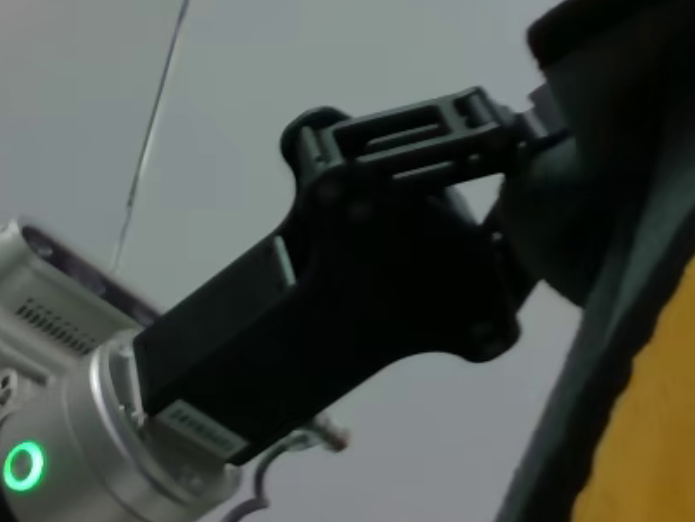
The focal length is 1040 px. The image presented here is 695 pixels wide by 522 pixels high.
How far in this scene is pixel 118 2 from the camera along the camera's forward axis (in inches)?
27.61

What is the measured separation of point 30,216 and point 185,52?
0.155 m

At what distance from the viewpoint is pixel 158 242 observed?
70.4 cm

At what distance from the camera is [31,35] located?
0.681 metres

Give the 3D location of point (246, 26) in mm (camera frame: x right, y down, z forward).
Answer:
(-71, -165, 731)

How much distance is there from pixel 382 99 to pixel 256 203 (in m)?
0.124

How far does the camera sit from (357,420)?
75.0 centimetres

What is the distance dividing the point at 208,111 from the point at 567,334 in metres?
0.323

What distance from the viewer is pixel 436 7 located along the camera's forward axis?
78.2 cm

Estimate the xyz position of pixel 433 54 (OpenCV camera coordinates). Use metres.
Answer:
(0.064, -0.154, 0.780)

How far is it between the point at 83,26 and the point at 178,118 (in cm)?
8.6

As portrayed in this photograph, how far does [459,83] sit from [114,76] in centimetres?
25.6

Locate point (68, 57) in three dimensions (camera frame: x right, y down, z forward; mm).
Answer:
(-185, -135, 689)

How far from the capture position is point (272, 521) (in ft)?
2.380

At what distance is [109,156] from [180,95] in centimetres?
6.5

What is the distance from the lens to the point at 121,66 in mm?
700

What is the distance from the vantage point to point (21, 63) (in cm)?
67.8

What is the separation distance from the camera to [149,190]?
0.703 meters
